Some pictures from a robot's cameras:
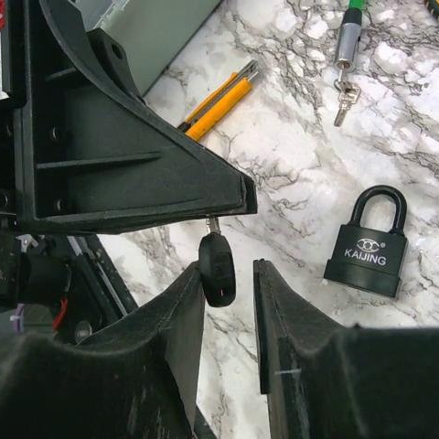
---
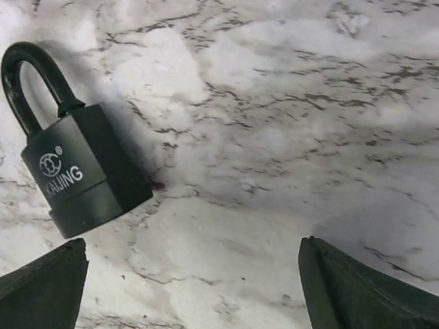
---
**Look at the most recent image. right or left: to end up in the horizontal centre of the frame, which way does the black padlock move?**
Right

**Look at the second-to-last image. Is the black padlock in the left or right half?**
Right

